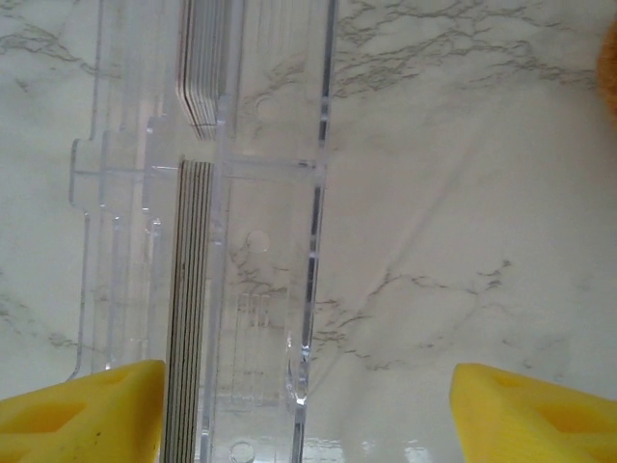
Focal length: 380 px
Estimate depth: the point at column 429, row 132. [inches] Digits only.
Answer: 6.7
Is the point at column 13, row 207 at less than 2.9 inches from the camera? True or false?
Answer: False.
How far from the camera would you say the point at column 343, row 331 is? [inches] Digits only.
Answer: 6.9
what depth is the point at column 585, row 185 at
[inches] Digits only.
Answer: 6.7
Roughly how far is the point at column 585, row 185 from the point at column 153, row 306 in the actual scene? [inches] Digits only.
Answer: 8.1
